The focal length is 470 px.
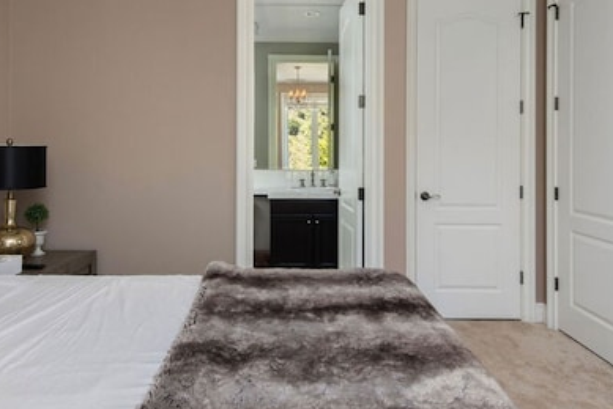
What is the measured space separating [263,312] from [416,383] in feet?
1.93

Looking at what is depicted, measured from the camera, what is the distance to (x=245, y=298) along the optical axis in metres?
1.63

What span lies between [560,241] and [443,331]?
234 cm

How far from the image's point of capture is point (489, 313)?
3560mm

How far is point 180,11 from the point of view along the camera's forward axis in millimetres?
2865

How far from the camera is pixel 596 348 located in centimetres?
299

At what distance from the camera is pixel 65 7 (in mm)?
2819

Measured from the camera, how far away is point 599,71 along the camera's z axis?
8.92 feet

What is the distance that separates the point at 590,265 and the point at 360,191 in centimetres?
147

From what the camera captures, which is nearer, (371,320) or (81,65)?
(371,320)

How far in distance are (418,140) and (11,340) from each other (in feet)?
9.14

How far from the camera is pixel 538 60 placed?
10.9 ft

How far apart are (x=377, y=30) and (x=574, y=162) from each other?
4.97 ft

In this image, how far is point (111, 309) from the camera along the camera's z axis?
63.3 inches

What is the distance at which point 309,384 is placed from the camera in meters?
1.03

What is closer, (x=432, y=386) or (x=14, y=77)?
(x=432, y=386)

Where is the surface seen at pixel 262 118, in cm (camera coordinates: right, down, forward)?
(-47, -92, 488)

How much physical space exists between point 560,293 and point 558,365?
651 millimetres

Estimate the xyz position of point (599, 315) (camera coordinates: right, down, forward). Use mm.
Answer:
(1749, 648, 2940)

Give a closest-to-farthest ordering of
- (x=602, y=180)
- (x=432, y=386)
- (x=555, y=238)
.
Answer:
(x=432, y=386), (x=602, y=180), (x=555, y=238)

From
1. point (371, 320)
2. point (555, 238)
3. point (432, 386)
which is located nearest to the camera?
point (432, 386)

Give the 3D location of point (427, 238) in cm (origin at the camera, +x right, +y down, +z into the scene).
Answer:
(88, 23, 350)
